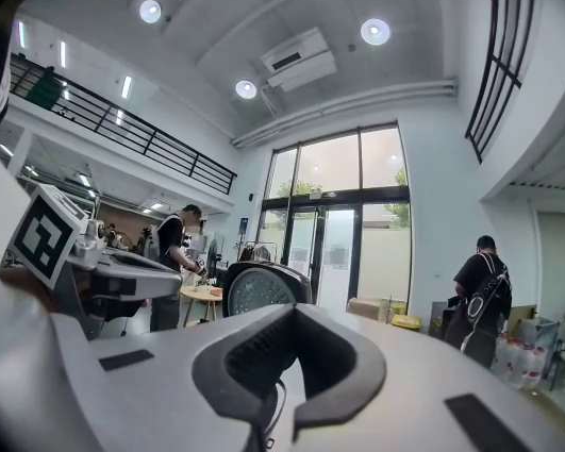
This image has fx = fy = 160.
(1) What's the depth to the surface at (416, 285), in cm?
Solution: Approx. 183.1 centimeters
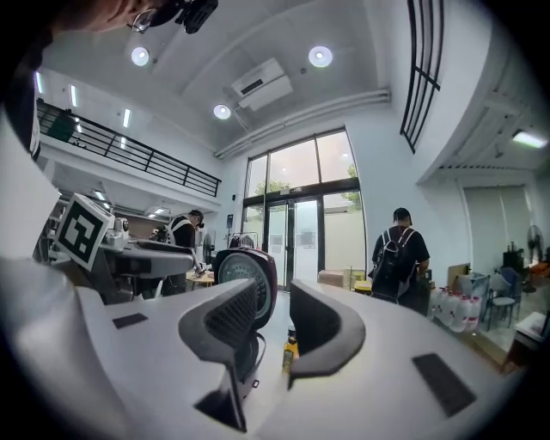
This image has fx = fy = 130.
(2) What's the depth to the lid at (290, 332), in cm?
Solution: Approx. 35.0 centimeters
